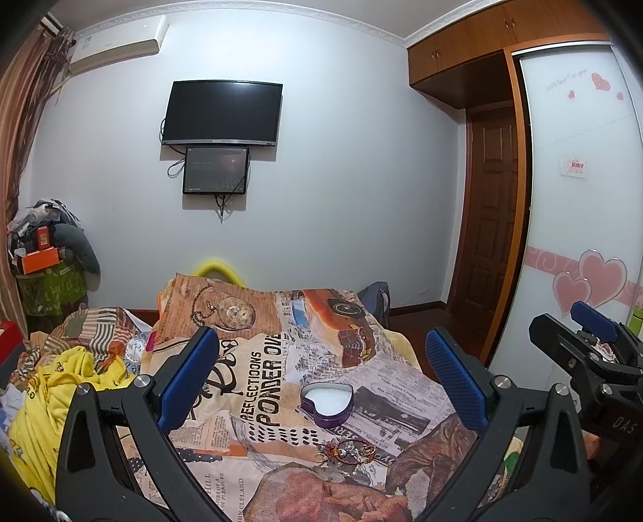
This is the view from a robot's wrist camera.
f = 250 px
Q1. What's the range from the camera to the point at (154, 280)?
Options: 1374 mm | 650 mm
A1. 1374 mm

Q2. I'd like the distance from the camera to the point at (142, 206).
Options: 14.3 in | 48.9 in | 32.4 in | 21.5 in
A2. 48.9 in

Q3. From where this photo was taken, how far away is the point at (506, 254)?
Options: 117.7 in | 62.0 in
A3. 62.0 in

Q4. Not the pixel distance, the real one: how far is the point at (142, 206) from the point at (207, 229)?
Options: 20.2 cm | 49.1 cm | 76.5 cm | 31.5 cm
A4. 49.1 cm

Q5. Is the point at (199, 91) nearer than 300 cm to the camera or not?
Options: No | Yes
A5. Yes

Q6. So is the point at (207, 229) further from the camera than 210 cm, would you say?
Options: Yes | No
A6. No

